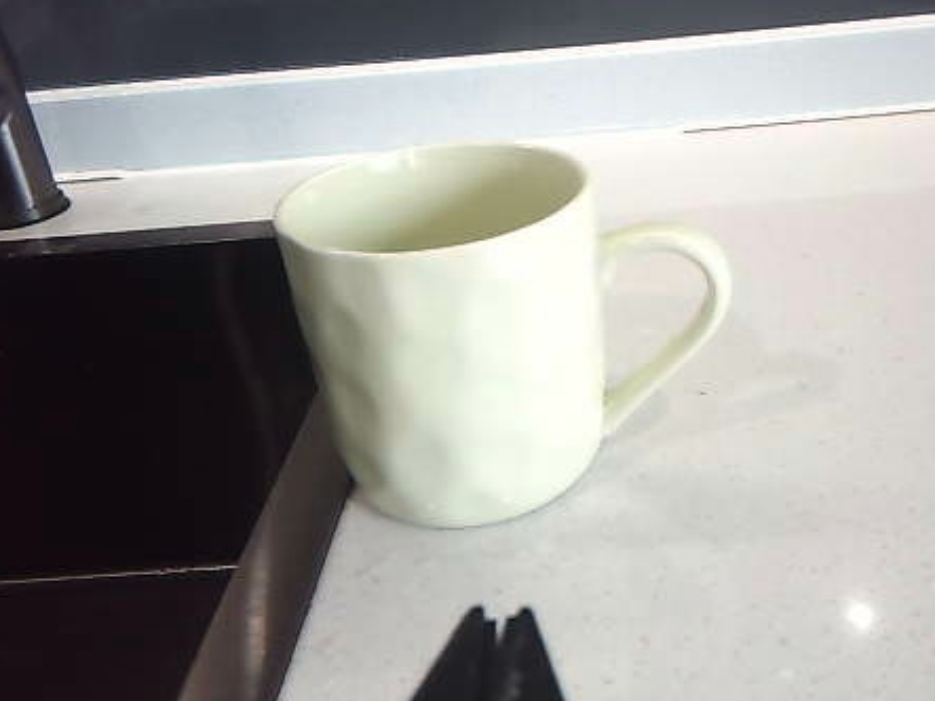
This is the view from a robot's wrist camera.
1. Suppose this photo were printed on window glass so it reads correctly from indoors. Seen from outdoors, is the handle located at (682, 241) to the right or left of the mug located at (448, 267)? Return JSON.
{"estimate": "left"}
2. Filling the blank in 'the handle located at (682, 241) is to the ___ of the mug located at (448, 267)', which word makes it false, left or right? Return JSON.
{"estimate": "left"}
